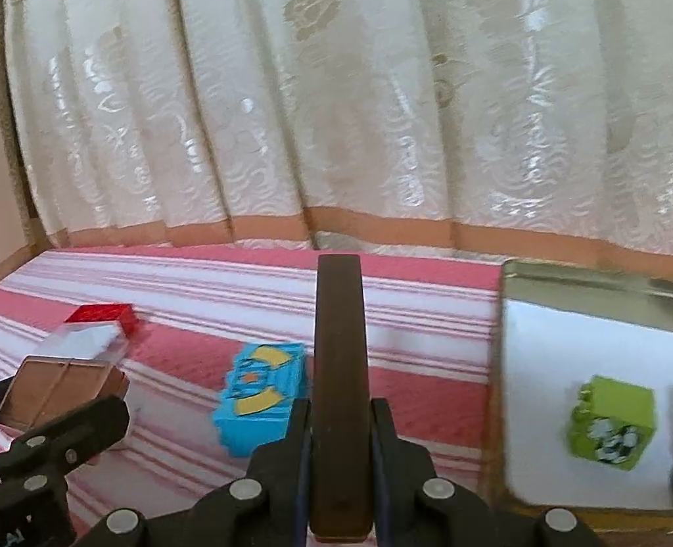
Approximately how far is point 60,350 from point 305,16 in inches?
14.75

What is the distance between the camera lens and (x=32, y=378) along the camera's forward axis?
0.146 meters

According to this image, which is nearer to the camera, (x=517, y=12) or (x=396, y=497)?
(x=396, y=497)

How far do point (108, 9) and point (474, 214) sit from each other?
498 mm

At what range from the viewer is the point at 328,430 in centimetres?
10.1

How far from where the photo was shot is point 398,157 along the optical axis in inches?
14.39

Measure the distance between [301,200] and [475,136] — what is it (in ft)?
0.637

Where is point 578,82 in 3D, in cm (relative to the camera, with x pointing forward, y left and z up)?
(27.8, -20.9, 17.2)

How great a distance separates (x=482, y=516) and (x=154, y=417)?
22.1 centimetres

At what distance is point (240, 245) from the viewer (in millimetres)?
465

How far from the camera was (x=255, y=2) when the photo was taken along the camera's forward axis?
34.8 cm

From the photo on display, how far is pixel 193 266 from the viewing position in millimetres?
430

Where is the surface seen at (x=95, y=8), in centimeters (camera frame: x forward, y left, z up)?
(35.8, 29.7, 34.0)

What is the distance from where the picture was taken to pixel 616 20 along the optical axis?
0.252 metres

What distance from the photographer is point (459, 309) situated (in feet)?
1.031

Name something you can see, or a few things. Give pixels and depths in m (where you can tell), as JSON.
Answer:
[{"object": "green block", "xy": [610, 422], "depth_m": 0.150}, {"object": "gold metal tray", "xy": [660, 534]}, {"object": "thin dark brown slab", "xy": [340, 379], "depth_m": 0.112}, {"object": "tin", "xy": [58, 392], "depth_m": 0.137}, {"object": "blue brick", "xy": [261, 405], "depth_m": 0.192}]

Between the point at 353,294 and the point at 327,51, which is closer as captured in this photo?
the point at 353,294

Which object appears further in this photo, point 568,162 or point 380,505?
point 568,162
